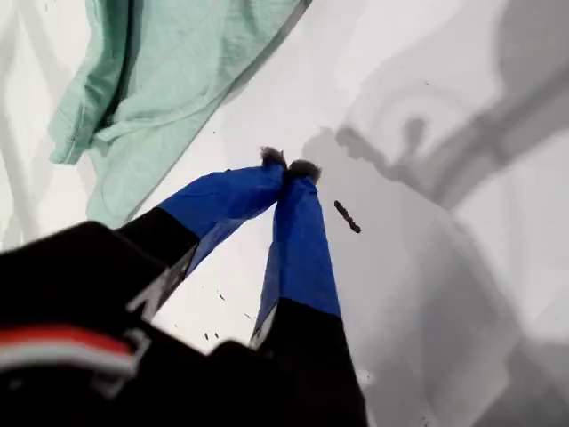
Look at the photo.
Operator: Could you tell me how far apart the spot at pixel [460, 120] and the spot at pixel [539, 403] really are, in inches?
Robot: 4 in.
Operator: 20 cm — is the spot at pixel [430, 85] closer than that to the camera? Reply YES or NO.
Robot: YES.
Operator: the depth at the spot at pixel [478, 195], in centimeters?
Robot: 14 cm.
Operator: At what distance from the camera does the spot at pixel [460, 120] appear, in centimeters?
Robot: 14 cm.
